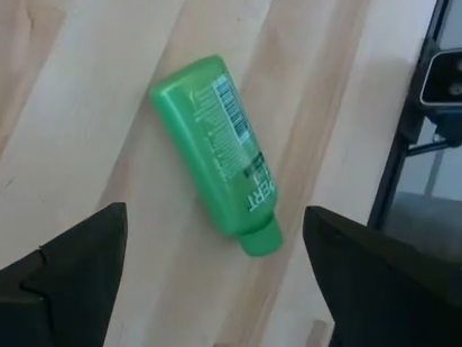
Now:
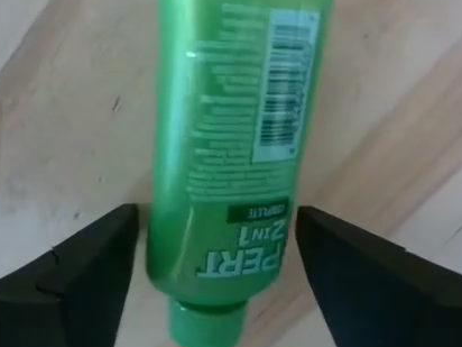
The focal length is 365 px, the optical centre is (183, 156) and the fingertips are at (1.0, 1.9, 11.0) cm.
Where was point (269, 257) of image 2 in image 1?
[270, 182]
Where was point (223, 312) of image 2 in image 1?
[266, 225]
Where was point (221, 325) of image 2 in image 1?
[269, 232]
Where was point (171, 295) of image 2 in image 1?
[238, 234]
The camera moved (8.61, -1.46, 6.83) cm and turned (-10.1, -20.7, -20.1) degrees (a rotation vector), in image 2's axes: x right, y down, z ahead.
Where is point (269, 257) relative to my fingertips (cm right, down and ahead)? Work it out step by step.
Same point in image 1: (270, 182)
Lens distortion: small
With the camera's turn undone = (270, 182) rotated by (10.1, 20.7, 20.1) degrees = (421, 176)
Disparity in x = 421 - 269 = 152 px
Pixels from centre = 421 - 183 = 238 px
Depth = (focal length * move right - pixels from centre * move ahead) / disparity = (365 * 8.61 - 238 * 6.83) / 152 = (3142.65 - 1625.54) / 152 = 1517.11 / 152 = 10.0 cm
Right of the camera = (x - centre x) * depth / focal length = (269 - 183) * 10.0 / 365 = 2.4 cm
Down from the camera = (y - centre y) * depth / focal length = (257 - 156) * 10.0 / 365 = 2.8 cm
From the fingertips = (right, down, depth) - fingertips = (2.4, 2.8, 10.0) - (1.0, 1.9, 11.0) = (1.4, 0.9, -1.0) cm
Would the fingertips close on that exact spot? yes
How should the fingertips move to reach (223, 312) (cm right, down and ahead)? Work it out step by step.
Same point in image 1: (266, 225)
Lens distortion: small
With the camera's turn undone = (266, 225) rotated by (10.1, 20.7, 20.1) degrees = (394, 218)
Disparity in x = 394 - 223 = 171 px
Pixels from centre = 394 - 183 = 211 px
Depth = (focal length * move right - pixels from centre * move ahead) / disparity = (365 * 8.61 - 211 * 6.83) / 171 = (3142.65 - 1441.13) / 171 = 1701.52 / 171 = 10.0 cm
Right of the camera = (x - centre x) * depth / focal length = (223 - 183) * 10.0 / 365 = 1.1 cm
Down from the camera = (y - centre y) * depth / focal length = (312 - 156) * 10.0 / 365 = 4.3 cm
From the fingertips = (right, down, depth) - fingertips = (1.1, 4.3, 10.0) - (1.0, 1.9, 11.0) = (0.1, 2.4, -1.0) cm
Would the fingertips close on that exact spot? no
